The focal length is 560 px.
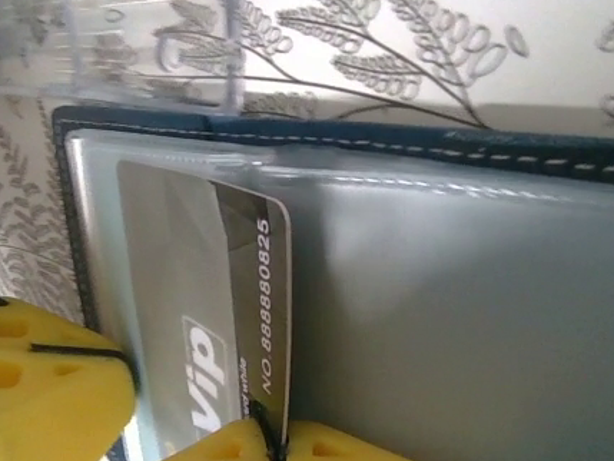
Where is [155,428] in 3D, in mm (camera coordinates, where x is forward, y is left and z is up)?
(129, 36, -47)

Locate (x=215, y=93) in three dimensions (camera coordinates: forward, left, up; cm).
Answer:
(10.4, 1.7, 2.6)

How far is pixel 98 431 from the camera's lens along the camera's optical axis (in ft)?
0.391

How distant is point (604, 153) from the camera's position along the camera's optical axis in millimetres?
64

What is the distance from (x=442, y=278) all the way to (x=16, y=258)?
0.165 metres

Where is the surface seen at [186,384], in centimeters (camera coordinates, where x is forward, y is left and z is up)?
(11.0, 2.4, -3.1)

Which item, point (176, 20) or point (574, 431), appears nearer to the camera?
point (574, 431)

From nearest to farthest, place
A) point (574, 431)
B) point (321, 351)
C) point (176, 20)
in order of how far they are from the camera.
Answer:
1. point (574, 431)
2. point (321, 351)
3. point (176, 20)

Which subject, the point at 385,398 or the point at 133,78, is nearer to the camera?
the point at 385,398

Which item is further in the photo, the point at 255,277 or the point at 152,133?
the point at 152,133

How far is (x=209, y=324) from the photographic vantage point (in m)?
0.096

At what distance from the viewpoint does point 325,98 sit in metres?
0.088

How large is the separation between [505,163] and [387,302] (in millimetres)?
23

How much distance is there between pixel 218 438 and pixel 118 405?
52 mm

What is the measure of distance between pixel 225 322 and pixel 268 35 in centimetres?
4.8

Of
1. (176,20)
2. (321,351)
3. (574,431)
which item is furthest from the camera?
(176,20)

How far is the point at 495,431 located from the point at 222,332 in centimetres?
4.5

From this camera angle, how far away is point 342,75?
0.085 m

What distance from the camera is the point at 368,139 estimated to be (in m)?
0.083

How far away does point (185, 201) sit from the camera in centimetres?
9.3

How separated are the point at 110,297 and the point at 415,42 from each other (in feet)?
0.291

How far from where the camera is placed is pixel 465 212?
0.065 metres

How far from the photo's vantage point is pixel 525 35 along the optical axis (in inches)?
2.67
